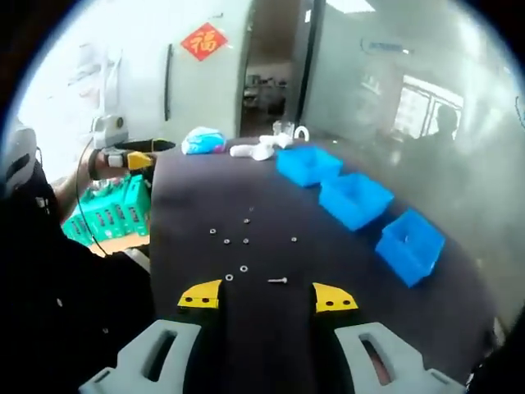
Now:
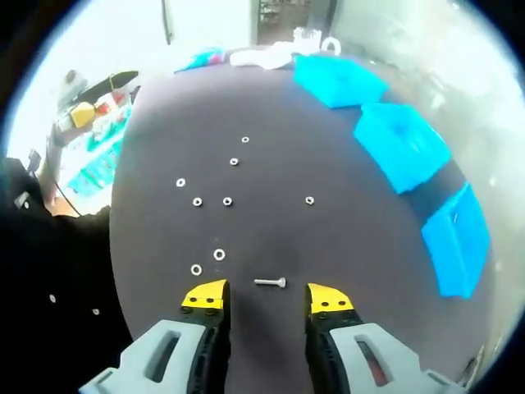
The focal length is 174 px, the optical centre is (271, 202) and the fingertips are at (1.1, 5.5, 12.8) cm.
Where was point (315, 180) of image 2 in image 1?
[296, 229]
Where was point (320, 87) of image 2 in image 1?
[295, 173]
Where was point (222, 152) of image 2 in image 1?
[235, 215]
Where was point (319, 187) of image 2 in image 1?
[300, 232]
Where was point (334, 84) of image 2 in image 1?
[304, 169]
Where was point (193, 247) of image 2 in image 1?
[225, 266]
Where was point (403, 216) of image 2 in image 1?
[359, 244]
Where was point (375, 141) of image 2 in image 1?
[332, 203]
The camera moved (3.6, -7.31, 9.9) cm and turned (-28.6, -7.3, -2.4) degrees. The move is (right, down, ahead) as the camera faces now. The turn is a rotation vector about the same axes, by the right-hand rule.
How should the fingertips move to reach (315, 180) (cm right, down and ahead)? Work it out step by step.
In image 1: (296, 229)
Lens distortion: small
With the camera's turn undone = (296, 229) rotated by (28.6, 7.3, 2.4) degrees = (322, 140)
Shift in y = 140 - 180 = -40 px
Pixels from centre = 140 - 202 = -62 px
Depth = (focal length × move down - pixels from centre × move ahead) / shift = (174 × (-7.31) - (-62) × 9.9) / (-40) = (-1271.94 - (-613.8)) / (-40) = -658.14 / (-40) = 16.5 cm
Right of the camera ≈ 4.3 cm
Down from the camera ≈ -2.1 cm
From the fingertips = (right, down, depth) - fingertips = (4.3, -2.1, 16.5) - (1.1, 5.5, 12.8) = (3.2, -7.6, 3.7) cm
Would the fingertips close on that exact spot? no
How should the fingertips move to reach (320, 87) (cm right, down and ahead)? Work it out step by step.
In image 1: (295, 173)
Lens distortion: too large to triangulate
Depth ≈ 22.7 cm
Right of the camera ≈ 7.9 cm
Down from the camera ≈ -18.5 cm
From the fingertips = (right, down, depth) - fingertips = (7.9, -18.5, 22.7) - (1.1, 5.5, 12.8) = (6.8, -24.0, 9.9) cm
Would the fingertips close on that exact spot? no
